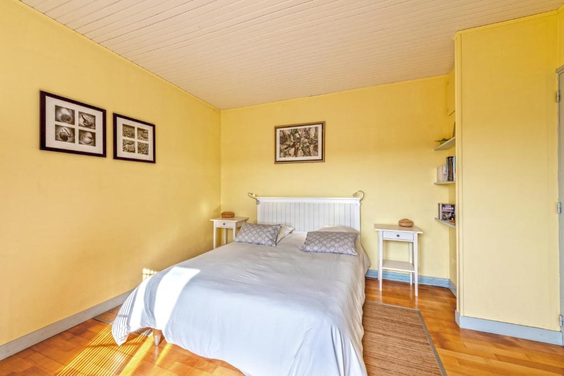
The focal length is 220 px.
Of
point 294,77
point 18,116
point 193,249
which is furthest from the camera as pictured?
point 193,249

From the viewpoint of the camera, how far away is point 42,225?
72.6 inches

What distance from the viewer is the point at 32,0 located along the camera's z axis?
1.70 m

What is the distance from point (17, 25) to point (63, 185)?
1.26 m

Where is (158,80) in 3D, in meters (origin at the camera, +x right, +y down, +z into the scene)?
(-1.61, -1.40, 2.89)

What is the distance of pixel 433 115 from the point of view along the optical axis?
2906 millimetres

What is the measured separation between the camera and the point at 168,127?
3.03m

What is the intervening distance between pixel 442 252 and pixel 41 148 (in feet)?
14.2

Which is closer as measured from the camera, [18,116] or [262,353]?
[262,353]

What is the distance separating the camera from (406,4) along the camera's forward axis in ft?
5.70

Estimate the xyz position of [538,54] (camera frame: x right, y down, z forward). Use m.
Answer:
(2.13, -1.11, 1.85)

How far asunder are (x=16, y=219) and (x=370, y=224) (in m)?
3.61

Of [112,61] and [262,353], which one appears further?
[112,61]

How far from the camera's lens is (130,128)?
8.34 feet

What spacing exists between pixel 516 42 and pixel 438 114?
1.03m

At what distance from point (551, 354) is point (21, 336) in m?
4.06

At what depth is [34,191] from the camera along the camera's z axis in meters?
1.80

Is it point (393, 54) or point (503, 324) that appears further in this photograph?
point (393, 54)

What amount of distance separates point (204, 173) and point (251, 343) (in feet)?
9.38

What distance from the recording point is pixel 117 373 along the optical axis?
1.51 metres

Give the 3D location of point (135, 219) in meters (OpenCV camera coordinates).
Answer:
(-1.71, 0.36, 2.58)

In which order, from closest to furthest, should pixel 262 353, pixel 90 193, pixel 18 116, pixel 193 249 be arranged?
pixel 262 353 < pixel 18 116 < pixel 90 193 < pixel 193 249

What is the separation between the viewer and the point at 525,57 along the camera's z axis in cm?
188
